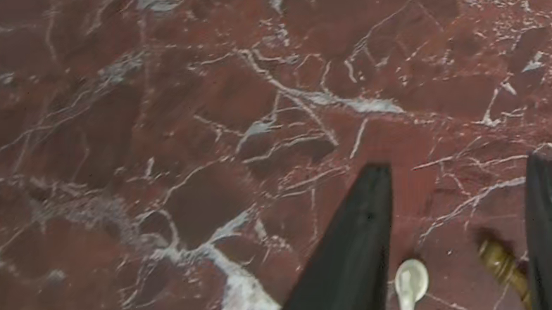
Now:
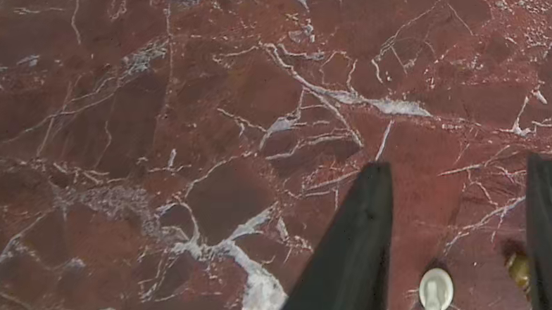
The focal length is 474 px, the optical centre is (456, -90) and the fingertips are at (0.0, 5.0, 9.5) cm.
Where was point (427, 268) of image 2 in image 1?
[402, 260]
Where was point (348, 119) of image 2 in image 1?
[323, 119]
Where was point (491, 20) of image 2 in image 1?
[460, 16]
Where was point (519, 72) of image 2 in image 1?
[489, 66]
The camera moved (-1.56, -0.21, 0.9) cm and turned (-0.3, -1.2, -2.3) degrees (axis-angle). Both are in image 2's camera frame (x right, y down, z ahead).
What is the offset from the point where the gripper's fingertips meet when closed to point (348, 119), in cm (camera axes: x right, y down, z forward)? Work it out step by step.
In image 1: (323, 119)
Lens distortion: small
With the camera's turn undone = (323, 119) rotated by (0.3, 1.2, 2.3) degrees = (326, 110)
Parallax in x = 326 - 348 = -22 px
Pixels from centre = 326 - 456 = -130 px
Depth = (focal length * move right - pixels from centre * move ahead) / parallax = (474 * (-1.56) - (-130) * 0.9) / (-22) = (-739.44 - (-117)) / (-22) = -622.44 / (-22) = 28.3 cm
Right of the camera ≈ -6.5 cm
Down from the camera ≈ 11.7 cm
From the fingertips = (right, down, depth) - fingertips = (-6.5, 11.7, 28.3) - (0.0, 5.0, 9.5) = (-6.5, 6.7, 18.8) cm
Between the fingers? no
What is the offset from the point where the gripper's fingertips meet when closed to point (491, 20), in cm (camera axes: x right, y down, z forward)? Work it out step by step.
In image 1: (460, 16)
Lens distortion: small
With the camera's turn undone = (460, 16) rotated by (0.3, 1.2, 2.3) degrees = (466, 14)
Parallax in x = 466 - 491 = -25 px
Pixels from centre = 466 - 456 = 10 px
Depth = (focal length * move right - pixels from centre * move ahead) / parallax = (474 * (-1.56) - 10 * 0.9) / (-25) = (-739.44 - 9) / (-25) = -748.44 / (-25) = 29.9 cm
Right of the camera ≈ 2.2 cm
Down from the camera ≈ 6.5 cm
From the fingertips = (right, down, depth) - fingertips = (2.2, 6.5, 29.9) - (0.0, 5.0, 9.5) = (2.2, 1.5, 20.4) cm
Between the fingers? no
